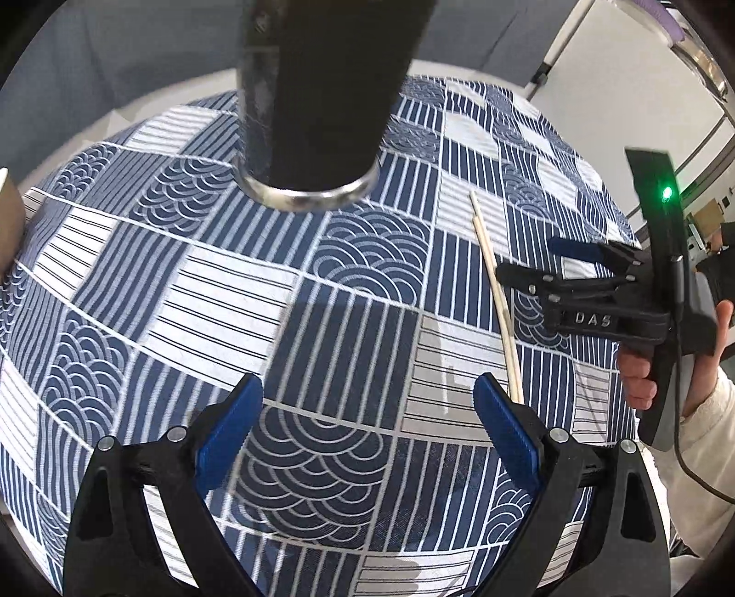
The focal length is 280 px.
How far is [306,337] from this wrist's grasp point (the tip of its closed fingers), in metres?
0.04

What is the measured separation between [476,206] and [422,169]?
0.06 m

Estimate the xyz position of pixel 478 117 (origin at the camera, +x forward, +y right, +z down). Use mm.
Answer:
(324, 162, -265)

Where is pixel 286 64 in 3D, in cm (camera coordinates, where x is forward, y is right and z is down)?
(9.4, -3.8, -11.1)

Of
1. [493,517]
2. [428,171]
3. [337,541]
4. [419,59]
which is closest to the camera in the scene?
[337,541]

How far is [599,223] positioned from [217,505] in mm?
530

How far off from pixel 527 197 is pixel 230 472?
36.1cm

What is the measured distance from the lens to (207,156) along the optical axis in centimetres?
18.5

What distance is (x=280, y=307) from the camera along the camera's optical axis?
0.15 metres

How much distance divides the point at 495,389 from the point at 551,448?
0.119ft

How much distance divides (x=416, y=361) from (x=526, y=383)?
0.296 ft

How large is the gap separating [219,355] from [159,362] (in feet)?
0.12

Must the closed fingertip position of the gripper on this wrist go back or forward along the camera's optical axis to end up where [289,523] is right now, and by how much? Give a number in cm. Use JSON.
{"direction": "back", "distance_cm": 2.3}

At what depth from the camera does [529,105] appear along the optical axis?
17.13 inches

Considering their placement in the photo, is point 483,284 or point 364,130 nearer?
point 364,130

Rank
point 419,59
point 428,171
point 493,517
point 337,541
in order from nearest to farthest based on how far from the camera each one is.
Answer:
point 337,541 → point 493,517 → point 428,171 → point 419,59

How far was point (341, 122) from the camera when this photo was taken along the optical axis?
0.436 ft

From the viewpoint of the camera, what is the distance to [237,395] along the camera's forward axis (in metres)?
0.09

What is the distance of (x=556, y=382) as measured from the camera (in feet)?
0.59

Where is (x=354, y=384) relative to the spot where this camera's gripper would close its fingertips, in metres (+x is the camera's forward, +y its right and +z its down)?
(0.016, -0.006, 0.011)

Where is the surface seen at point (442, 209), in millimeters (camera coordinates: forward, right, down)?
(218, 62, -74)

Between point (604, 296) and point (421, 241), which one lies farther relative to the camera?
point (421, 241)

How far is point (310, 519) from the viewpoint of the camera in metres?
0.11

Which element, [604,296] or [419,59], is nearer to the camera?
[604,296]

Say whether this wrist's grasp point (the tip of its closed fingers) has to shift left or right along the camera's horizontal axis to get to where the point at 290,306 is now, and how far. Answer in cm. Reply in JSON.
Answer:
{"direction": "left", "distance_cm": 4.3}

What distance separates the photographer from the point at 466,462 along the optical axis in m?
0.14

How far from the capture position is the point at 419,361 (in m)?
0.16
